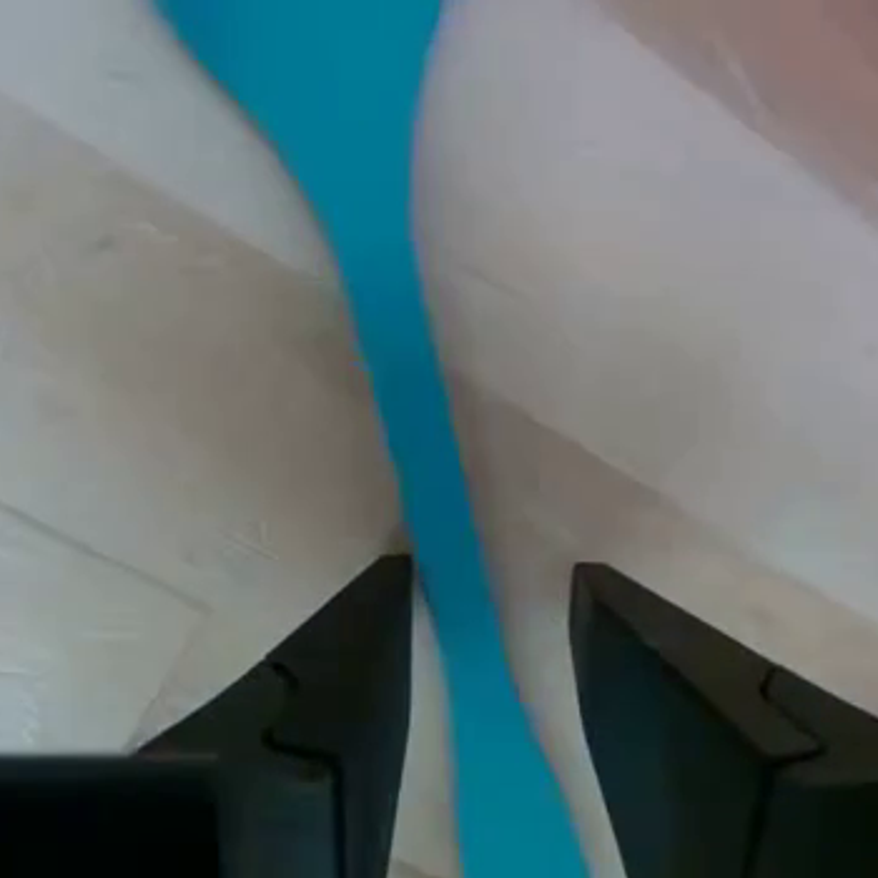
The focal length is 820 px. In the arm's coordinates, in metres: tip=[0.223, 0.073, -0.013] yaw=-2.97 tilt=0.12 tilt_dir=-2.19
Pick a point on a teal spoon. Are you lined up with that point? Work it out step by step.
Teal spoon: pixel (314, 61)
Where the gripper would land: (496, 582)
Offset right in the image ≈ -0.022 m
Offset up in the image ≈ 0.065 m
Image right, in the arm's axes = (cos(yaw), sin(yaw)) = (cos(-2.97), sin(-2.97)) = (-0.985, -0.171)
Image up, in the arm's axes = (-sin(yaw), cos(yaw)) = (0.171, -0.985)
Move = offset right * image right + offset up * image up = -0.022 * (-0.985, -0.171) + 0.065 * (0.171, -0.985) = (0.033, -0.060) m
Goal = tip + move = (0.223, 0.073) + (0.033, -0.060) = (0.256, 0.013) m
Distance to move = sqrt(0.033^2 + (-0.060)^2) = 0.068 m
Lined up (within 0.02 m)? 0.068 >= 0.02, so no
